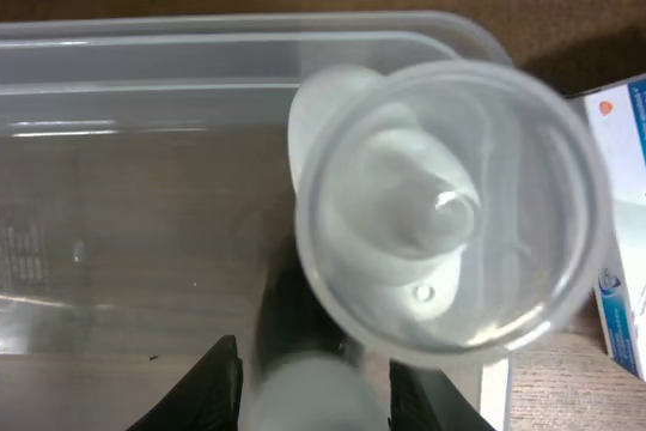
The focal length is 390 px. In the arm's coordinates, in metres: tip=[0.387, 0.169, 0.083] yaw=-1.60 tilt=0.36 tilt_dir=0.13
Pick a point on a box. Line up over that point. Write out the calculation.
Box: at (632, 108)
Where the gripper would land: (310, 272)
Gap right in the image: about 0.122 m
Gap up in the image: about 0.071 m
Image right, in the arm's axes = (cos(yaw), sin(yaw)) = (cos(-1.60), sin(-1.60)) = (-0.029, -1.000)
Image up, in the arm's axes = (-sin(yaw), cos(yaw)) = (1.000, -0.029)
Move = gap right * image right + gap up * image up = 0.122 * (-0.029, -1.000) + 0.071 * (1.000, -0.029) = (0.067, -0.124) m
Goal = tip + move = (0.387, 0.169) + (0.067, -0.124) = (0.454, 0.045) m
Length of the move = sqrt(0.067^2 + (-0.124)^2) = 0.141 m
Lined up before moving (within 0.02 m)? 0.141 >= 0.02, so no
